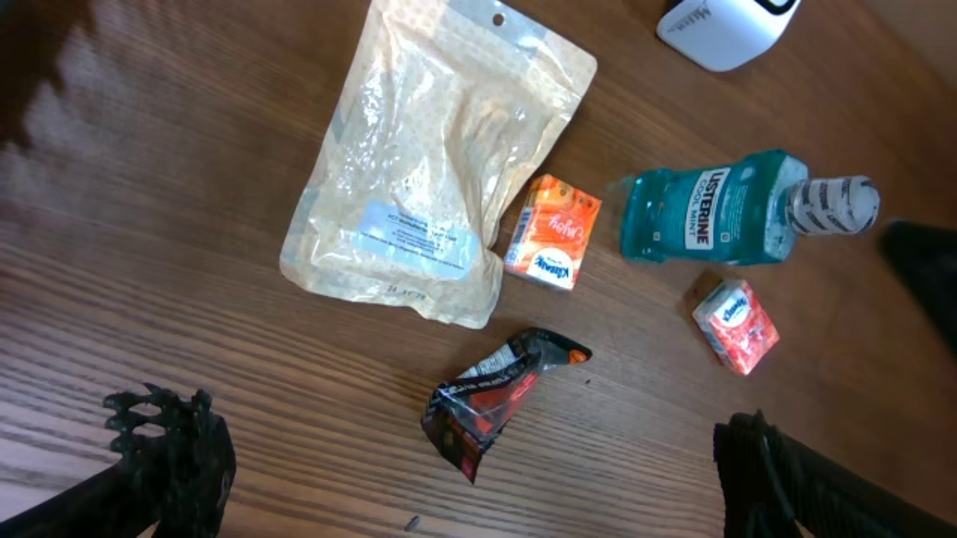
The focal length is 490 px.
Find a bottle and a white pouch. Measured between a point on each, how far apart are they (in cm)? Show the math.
Bottle: pixel (725, 214), depth: about 31.2 cm
White pouch: pixel (467, 81), depth: about 32.0 cm
Gap across the image: about 18.9 cm
Depth gap = 32.0 - 31.2 = 0.8 cm
Distance = sqrt(gap across the image^2 + depth gap^2) = sqrt(18.9^2 + 0.8^2) = 18.9 cm
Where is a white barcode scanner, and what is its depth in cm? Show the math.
Position in the image: (722, 32)
Opposite edges: (660, 35), (779, 35)
Span in the image = 779 - 660 = 119 px
Real span: about 9.1 cm
Depth = focal length * real span / span in the image = 490 * 9.1 / 119 = 37.5 cm
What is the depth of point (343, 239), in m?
0.301
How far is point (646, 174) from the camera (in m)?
0.404
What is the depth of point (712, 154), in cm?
44.4
